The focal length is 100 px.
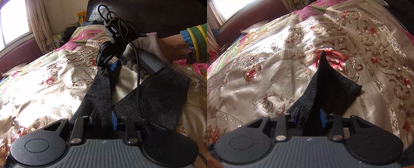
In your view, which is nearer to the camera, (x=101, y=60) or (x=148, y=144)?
(x=148, y=144)

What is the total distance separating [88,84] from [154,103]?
8.74 inches

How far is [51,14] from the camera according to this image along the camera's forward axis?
4.143 ft

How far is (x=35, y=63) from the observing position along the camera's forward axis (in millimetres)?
652

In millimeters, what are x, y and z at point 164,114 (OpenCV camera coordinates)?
(145, 60, 192)

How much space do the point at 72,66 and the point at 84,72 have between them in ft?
0.28

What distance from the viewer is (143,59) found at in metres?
0.17

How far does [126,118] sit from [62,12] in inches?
85.74

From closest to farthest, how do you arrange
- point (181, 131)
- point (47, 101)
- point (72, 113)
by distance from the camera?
point (181, 131), point (72, 113), point (47, 101)

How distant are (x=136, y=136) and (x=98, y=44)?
24.13 inches

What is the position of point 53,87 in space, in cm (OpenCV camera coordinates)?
(-20.3, -0.8, 34.8)

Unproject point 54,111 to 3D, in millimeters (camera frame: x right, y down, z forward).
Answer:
(-143, 64, 245)

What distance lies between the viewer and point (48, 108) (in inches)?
10.11

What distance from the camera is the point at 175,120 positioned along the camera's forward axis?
0.17 meters

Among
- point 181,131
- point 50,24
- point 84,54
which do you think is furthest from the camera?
point 50,24

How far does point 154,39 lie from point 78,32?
1.04 metres

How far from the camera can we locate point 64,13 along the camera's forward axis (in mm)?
1366

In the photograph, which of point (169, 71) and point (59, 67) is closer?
point (169, 71)

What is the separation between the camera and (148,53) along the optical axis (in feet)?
0.55

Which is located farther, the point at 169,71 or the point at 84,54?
the point at 84,54

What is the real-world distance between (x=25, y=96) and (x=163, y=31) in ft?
3.11

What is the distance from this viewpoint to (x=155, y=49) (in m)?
0.15

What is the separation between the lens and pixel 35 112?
0.24 meters
